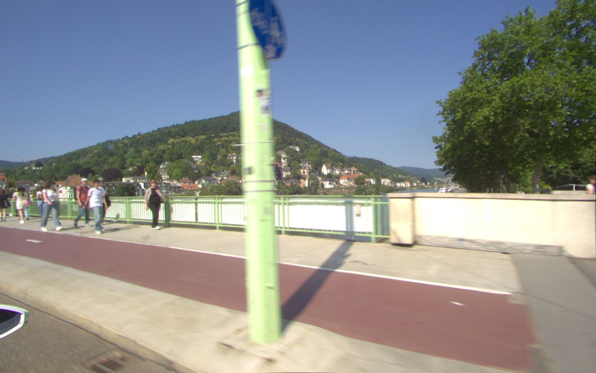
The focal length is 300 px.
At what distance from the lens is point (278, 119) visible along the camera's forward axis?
2.69 meters

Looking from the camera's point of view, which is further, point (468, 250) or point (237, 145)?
point (468, 250)

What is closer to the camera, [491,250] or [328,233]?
[491,250]

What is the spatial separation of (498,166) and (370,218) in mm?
35263

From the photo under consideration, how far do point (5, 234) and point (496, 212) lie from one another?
13.7 meters

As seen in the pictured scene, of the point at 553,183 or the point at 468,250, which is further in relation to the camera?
the point at 553,183

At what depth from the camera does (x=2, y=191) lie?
1521 centimetres

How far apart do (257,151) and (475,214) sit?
537cm

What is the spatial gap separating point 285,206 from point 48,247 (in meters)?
5.82

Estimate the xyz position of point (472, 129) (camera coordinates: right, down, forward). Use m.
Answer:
(16.74, -5.84, 29.35)

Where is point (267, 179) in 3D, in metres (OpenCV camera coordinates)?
(-0.28, -0.11, 2.76)

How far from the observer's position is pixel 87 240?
8.22 meters

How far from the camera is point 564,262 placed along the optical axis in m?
5.21

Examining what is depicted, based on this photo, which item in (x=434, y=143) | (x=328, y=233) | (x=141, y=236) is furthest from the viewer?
(x=434, y=143)

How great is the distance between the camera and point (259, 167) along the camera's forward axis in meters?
2.73

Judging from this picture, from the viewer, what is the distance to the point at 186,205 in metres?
10.6

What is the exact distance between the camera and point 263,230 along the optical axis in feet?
8.85

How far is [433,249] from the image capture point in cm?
642

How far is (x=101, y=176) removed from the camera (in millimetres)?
10314

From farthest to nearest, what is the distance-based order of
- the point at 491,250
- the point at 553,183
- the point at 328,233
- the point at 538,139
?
the point at 553,183, the point at 538,139, the point at 328,233, the point at 491,250

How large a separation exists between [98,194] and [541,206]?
1174 centimetres

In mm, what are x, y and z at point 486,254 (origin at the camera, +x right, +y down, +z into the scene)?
(3658, 1167, 5933)

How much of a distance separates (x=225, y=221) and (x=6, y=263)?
5.02 metres
